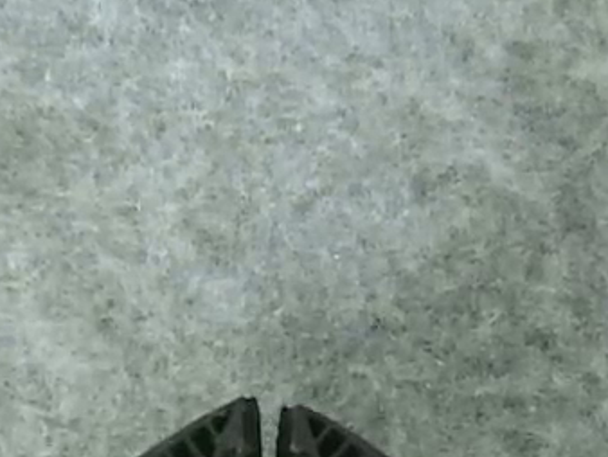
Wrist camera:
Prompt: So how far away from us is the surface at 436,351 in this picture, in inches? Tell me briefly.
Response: I'd say 6.3 inches.

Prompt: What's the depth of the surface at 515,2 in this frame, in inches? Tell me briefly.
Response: 6.8 inches from the camera.

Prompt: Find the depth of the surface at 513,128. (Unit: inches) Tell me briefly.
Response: The surface at 513,128 sits about 6.7 inches away.

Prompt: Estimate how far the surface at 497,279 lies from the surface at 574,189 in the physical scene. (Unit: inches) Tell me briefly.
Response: They're about 1.0 inches apart.

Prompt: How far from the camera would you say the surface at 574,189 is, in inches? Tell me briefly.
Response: That's 6.6 inches.

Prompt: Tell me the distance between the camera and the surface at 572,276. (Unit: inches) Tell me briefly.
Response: Around 6.5 inches.

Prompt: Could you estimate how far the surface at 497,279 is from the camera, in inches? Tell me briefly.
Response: 6.5 inches, roughly.

